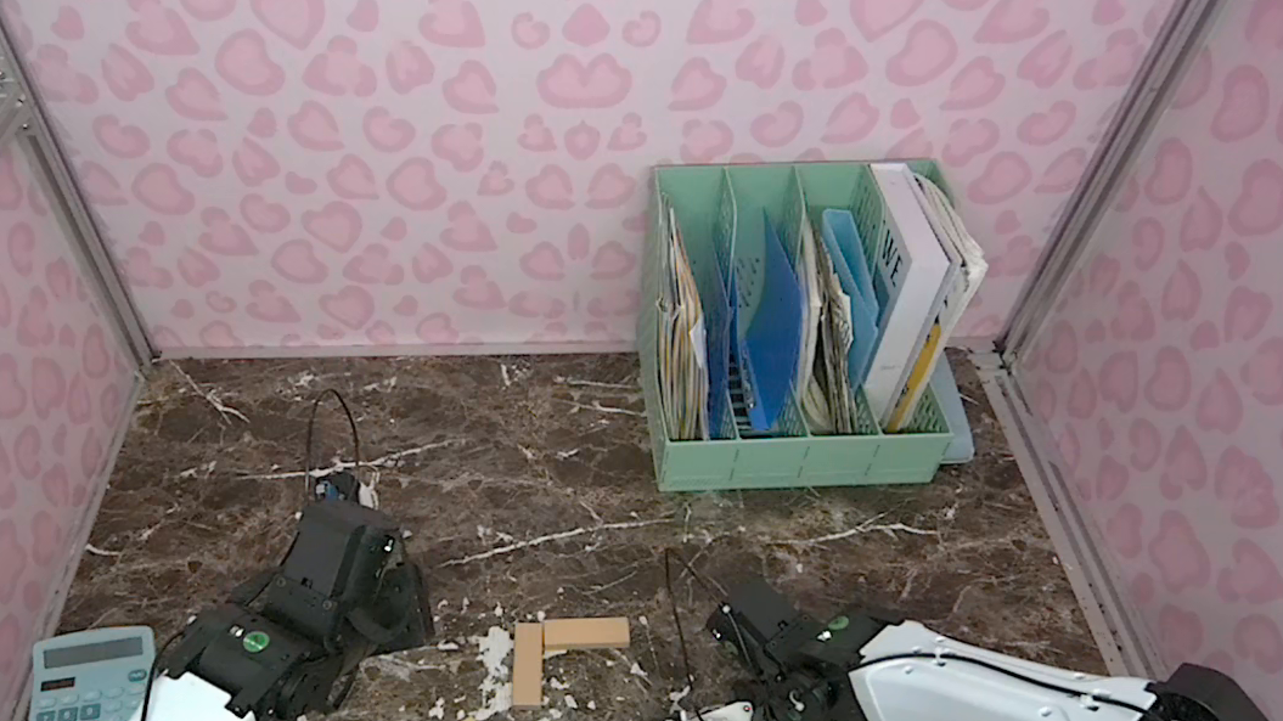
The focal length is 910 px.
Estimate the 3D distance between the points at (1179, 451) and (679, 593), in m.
0.556
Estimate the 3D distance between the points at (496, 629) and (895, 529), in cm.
47.5
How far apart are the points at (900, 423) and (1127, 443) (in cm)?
25.4
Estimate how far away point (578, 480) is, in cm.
109.7
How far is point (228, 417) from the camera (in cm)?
117.0
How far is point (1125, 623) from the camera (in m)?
1.018
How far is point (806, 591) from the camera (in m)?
1.002
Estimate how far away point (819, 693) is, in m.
0.641
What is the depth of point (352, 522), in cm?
60.5
